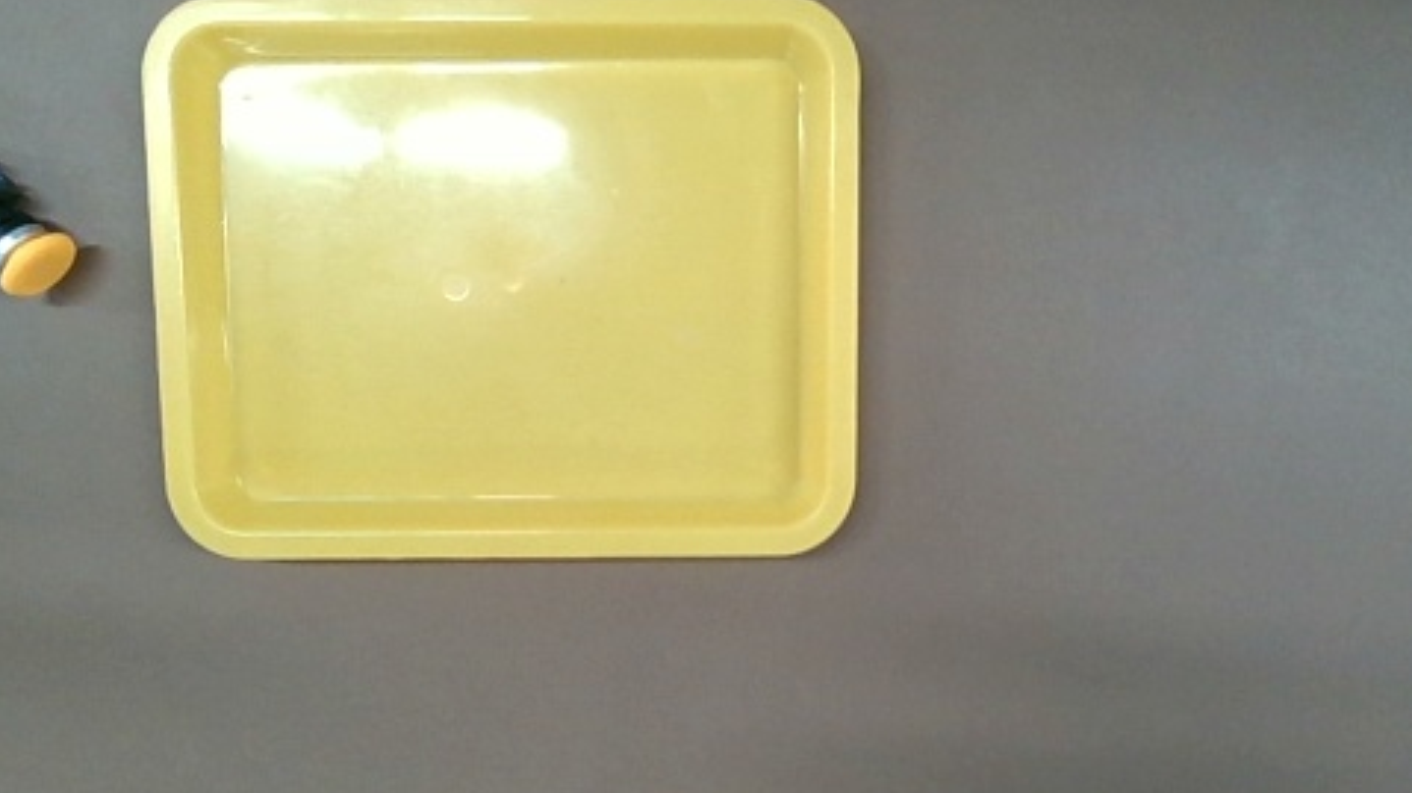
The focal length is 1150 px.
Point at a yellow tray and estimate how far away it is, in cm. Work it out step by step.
Position in the image: (508, 257)
Edges: (157, 275), (856, 275)
Size in the image = 856 - 157 = 699 px
Real size: about 33.3 cm
Depth = focal length * real size / size in the image = 1150 * 33.3 / 699 = 54.8 cm
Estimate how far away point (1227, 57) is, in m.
0.557
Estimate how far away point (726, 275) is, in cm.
56.4
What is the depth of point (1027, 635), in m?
0.584
